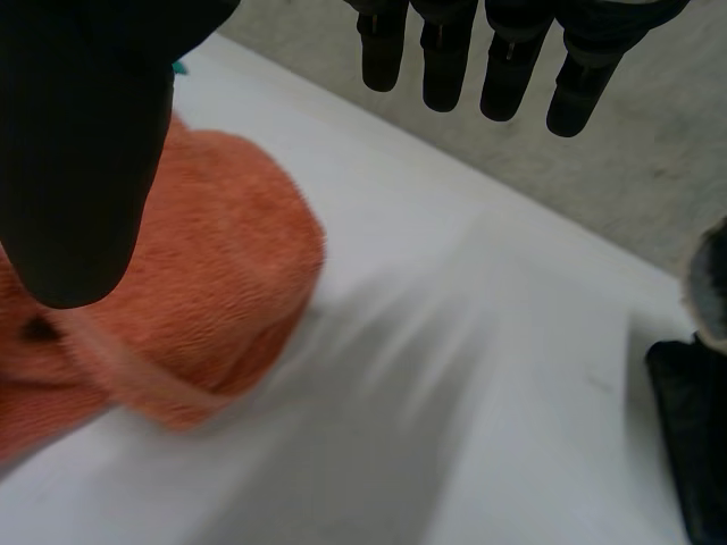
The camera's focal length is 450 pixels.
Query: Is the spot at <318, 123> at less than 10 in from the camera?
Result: no
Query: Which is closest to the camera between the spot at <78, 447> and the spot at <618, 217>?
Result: the spot at <78, 447>
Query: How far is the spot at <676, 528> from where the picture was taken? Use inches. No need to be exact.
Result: 9 in
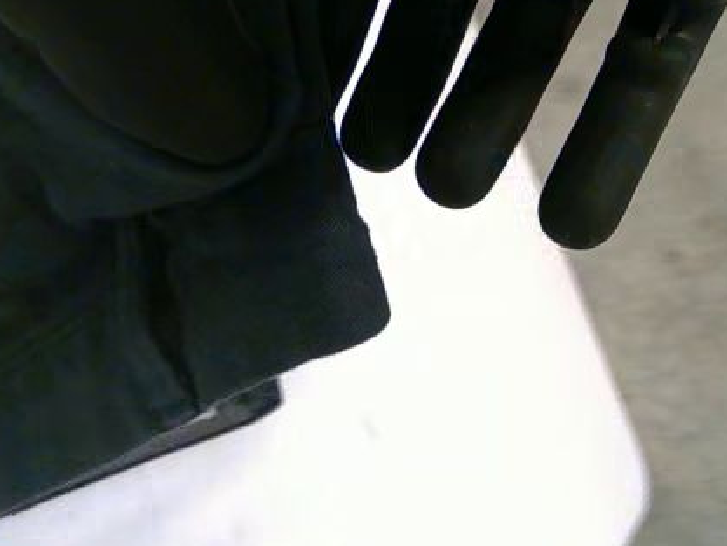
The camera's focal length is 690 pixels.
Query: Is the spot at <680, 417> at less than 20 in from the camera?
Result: no
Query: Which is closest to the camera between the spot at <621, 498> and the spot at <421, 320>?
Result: the spot at <421, 320>
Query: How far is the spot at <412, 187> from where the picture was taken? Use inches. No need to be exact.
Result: 22 in
